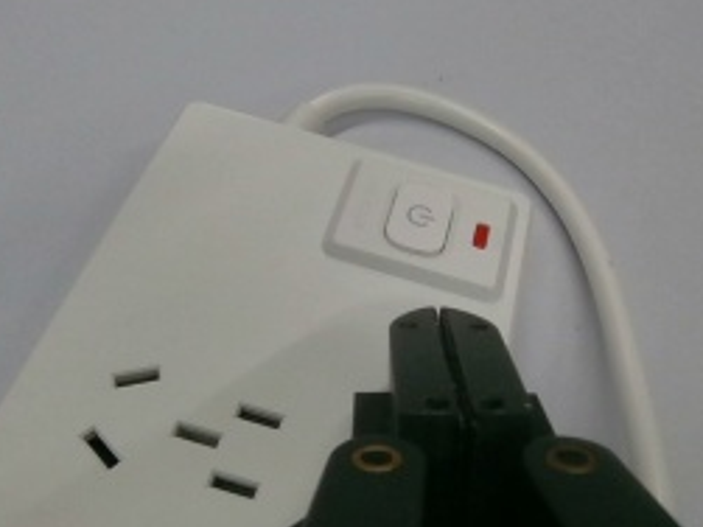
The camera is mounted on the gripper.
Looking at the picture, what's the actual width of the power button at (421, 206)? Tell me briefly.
1.3 cm, roughly.
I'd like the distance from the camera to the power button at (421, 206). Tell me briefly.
Close to 13.3 cm.
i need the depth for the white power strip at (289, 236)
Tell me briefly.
That's 12.7 cm.
